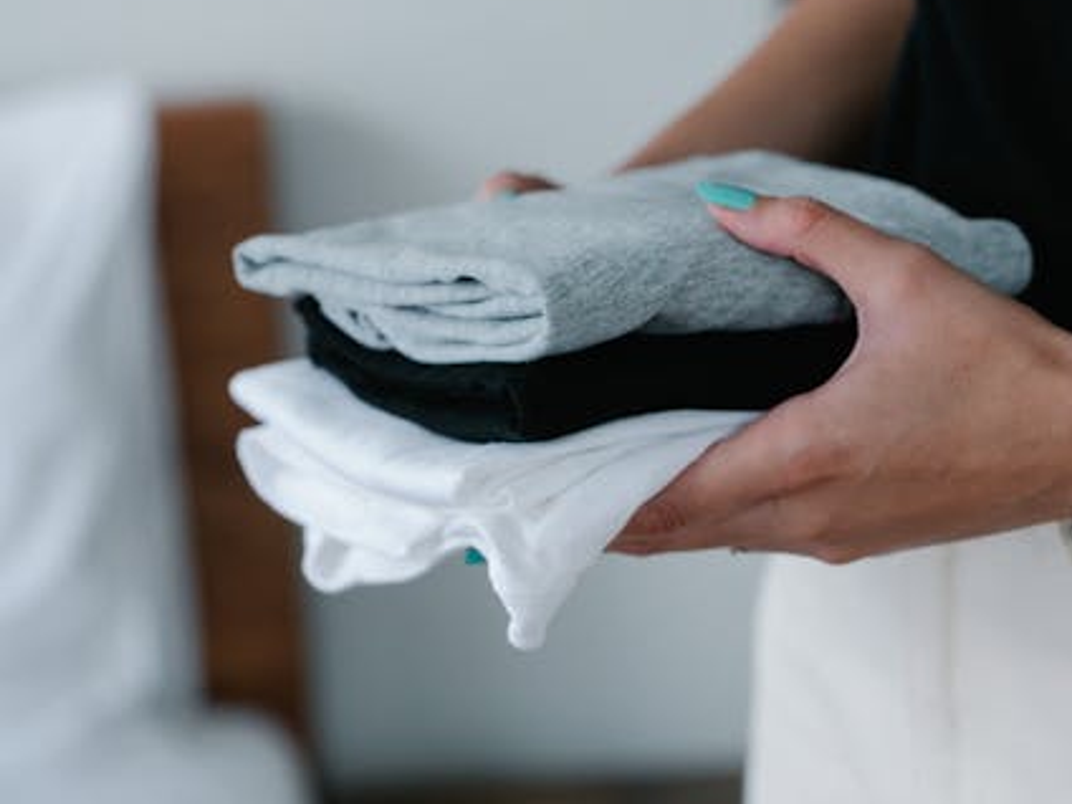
Q: Find the depth of the folded gray sweater at (600, 259).
Options: 113.4 cm | 70.8 cm
A: 70.8 cm
Q: Find the depth of the folded white t-shirt at (453, 491).
Options: 69.9 cm | 116.4 cm
A: 69.9 cm
Q: Find the depth of the folded black garment at (585, 377).
Options: 21.8 cm | 71.4 cm | 39.4 cm
A: 71.4 cm
Q: Find the depth of the stack of folded clothes at (544, 365).
Options: 71.0 cm | 39.5 cm | 22.0 cm
A: 71.0 cm
Q: Find the depth of the spot at (949, 347).
Options: 72.3 cm | 134.6 cm | 38.8 cm
A: 72.3 cm
Q: Find the depth of the spot at (1020, 269).
Options: 44.5 cm | 81.5 cm
A: 81.5 cm
Q: the camera and the spot at (987, 21) less than 60 cm apart?
Options: Yes | No
A: No
